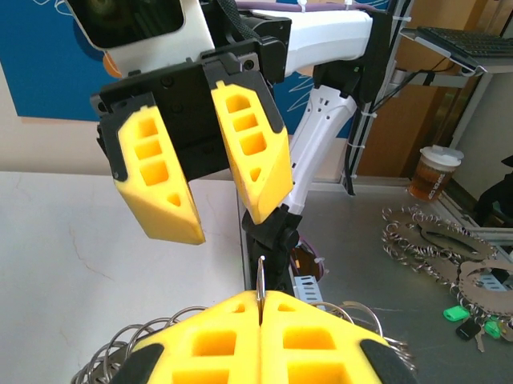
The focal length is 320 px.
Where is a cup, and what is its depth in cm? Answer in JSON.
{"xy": [438, 162], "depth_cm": 76.4}
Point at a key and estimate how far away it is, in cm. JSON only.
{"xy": [482, 332], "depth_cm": 51.0}
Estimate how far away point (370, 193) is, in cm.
83.5
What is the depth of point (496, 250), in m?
0.662
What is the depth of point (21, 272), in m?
0.510
